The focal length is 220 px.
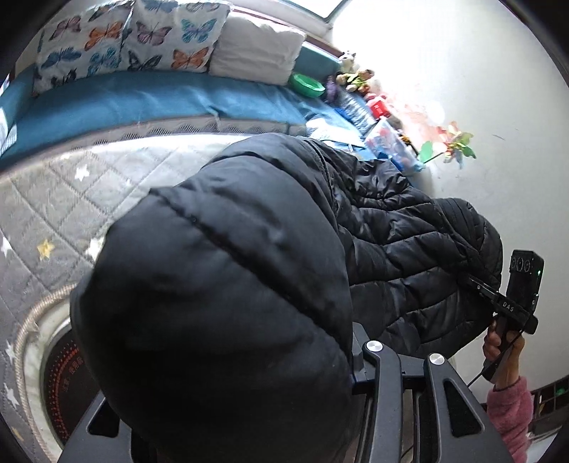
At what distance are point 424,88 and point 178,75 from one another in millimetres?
1643

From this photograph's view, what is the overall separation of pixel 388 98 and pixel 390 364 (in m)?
1.892

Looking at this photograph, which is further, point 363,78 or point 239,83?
point 363,78

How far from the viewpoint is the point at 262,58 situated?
3.325 feet

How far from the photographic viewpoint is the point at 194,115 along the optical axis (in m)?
0.784

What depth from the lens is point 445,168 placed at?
1.182 meters

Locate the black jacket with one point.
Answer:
(228,285)

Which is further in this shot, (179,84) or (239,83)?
(239,83)

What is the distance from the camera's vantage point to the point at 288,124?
3.440ft

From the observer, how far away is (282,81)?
120.4cm

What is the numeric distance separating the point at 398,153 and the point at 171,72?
1439 millimetres

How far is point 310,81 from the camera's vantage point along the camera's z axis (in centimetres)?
129.8

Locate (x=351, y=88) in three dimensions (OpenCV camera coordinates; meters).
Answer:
(0.527, -1.222, 1.353)

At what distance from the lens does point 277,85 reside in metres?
1.223

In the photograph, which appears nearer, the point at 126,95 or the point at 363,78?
the point at 126,95

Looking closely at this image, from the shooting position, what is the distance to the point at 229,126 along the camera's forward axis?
91.8cm

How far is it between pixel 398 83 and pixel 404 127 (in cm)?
39.0

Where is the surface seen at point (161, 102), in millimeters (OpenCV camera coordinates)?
(-557, -641, 725)

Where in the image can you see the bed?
[107, 199]
